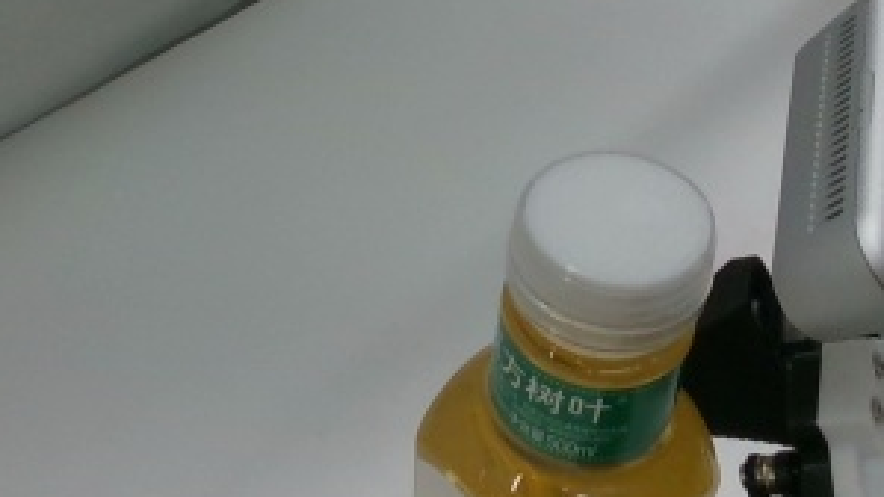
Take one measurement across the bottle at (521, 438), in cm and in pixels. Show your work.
Actual size ≈ 6.0 cm
Edge pixels: (417, 433), (710, 448)
Size in the image = √((710 − 417)² + (448 − 433)²) = 293 px
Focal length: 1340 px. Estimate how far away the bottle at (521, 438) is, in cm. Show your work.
Distance from the camera = focal length × actual size ÷ size in the image = 1340 × 6.0 ÷ 293 = 27.4 cm
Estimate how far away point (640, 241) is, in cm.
22.6
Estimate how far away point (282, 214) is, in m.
0.49
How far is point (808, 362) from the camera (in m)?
0.27
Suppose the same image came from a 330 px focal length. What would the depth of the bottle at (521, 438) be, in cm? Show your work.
Distance from the camera = focal length × actual size ÷ size in the image = 330 × 6.0 ÷ 293 = 6.8 cm
